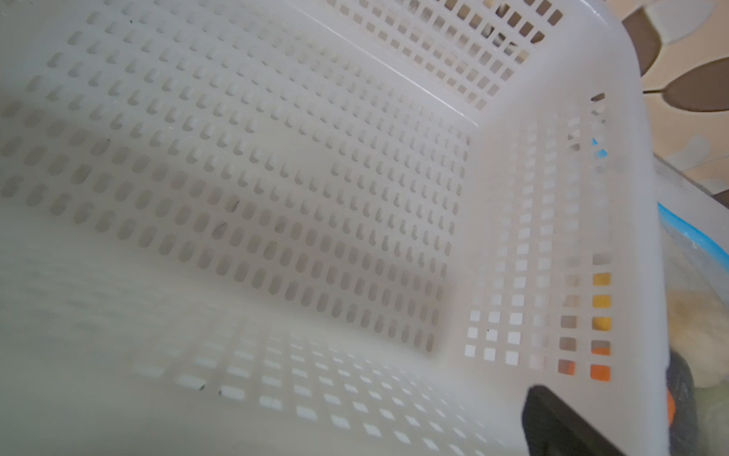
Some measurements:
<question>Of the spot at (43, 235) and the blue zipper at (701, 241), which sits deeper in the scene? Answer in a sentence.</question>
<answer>Ranking the spot at (43, 235) and the blue zipper at (701, 241) by depth, the farther comes out as the blue zipper at (701, 241).</answer>
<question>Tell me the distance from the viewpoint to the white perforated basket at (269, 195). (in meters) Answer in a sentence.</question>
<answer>From the viewpoint of this photo, the white perforated basket at (269, 195) is 0.185 meters away.</answer>
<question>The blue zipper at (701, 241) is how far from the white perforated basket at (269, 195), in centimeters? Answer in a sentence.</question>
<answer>Measured in 3D, the distance from the white perforated basket at (269, 195) to the blue zipper at (701, 241) is 42.7 centimeters.</answer>
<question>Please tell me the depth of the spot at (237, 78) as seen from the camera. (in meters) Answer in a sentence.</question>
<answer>The spot at (237, 78) appears at a camera distance of 0.196 meters.</answer>
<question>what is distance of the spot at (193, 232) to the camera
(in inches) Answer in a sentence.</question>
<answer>The z-distance from the camera to the spot at (193, 232) is 6.5 inches.</answer>
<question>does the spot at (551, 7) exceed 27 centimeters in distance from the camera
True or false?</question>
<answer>False</answer>
